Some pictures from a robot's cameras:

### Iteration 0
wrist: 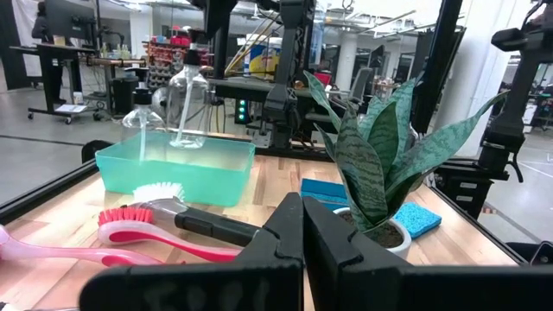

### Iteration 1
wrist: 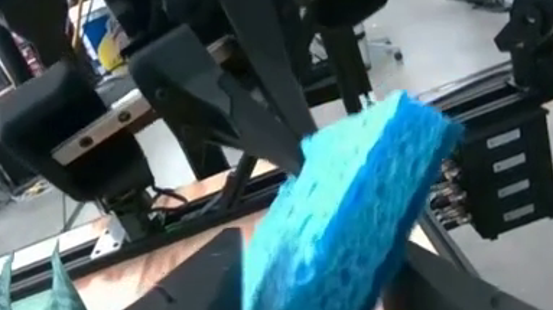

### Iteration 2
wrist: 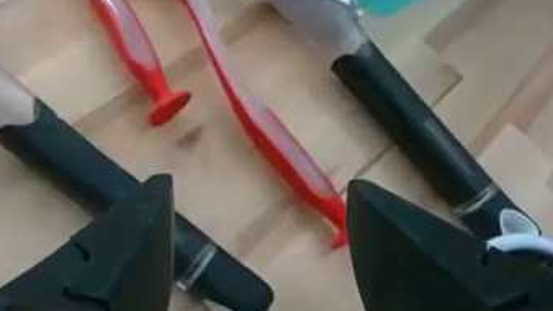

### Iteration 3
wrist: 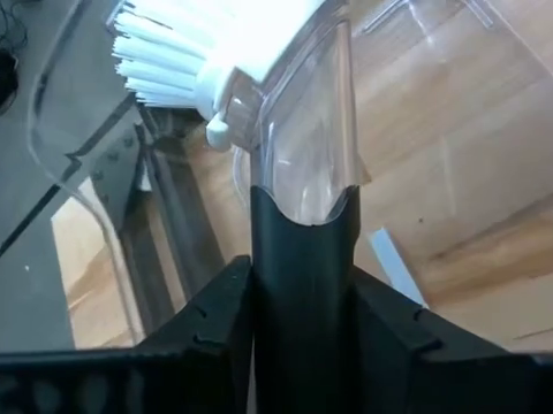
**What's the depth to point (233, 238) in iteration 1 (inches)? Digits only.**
3.9

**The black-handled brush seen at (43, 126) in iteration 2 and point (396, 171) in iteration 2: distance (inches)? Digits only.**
9.0

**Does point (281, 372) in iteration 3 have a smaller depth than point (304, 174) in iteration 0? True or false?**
true

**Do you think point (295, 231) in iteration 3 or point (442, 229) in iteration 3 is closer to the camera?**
point (295, 231) in iteration 3

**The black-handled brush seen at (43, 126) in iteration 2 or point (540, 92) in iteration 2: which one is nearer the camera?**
black-handled brush seen at (43, 126) in iteration 2

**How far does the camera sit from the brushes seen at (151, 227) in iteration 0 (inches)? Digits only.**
14.0

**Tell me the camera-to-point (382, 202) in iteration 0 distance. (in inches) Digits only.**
11.7

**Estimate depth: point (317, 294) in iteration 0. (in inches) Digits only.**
3.2

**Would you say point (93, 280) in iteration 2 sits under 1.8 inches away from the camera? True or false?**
false

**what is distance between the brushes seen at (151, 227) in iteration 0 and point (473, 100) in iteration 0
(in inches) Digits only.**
165.0

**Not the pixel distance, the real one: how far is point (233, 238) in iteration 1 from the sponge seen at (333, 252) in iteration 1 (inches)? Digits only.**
1.0

